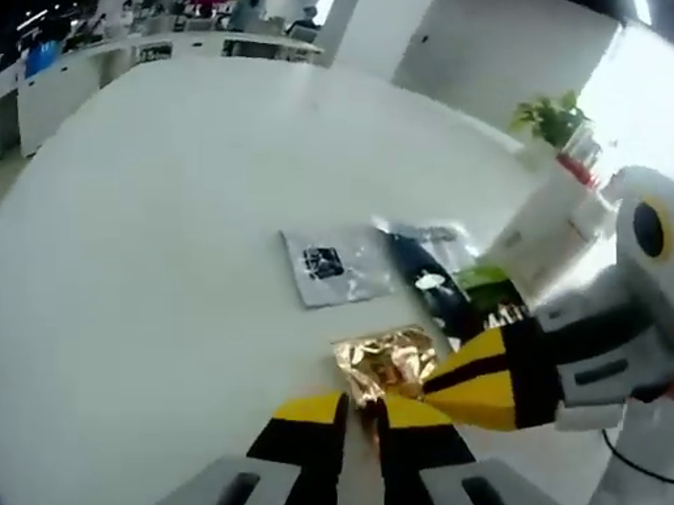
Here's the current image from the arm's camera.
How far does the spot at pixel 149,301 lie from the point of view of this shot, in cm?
12.7 cm.
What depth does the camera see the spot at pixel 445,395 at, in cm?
10.6 cm.
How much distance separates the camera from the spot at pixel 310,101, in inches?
17.6 in.
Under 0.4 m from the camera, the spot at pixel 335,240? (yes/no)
Yes.
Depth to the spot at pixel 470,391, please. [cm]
9.9 cm.
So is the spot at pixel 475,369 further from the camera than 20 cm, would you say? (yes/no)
No.
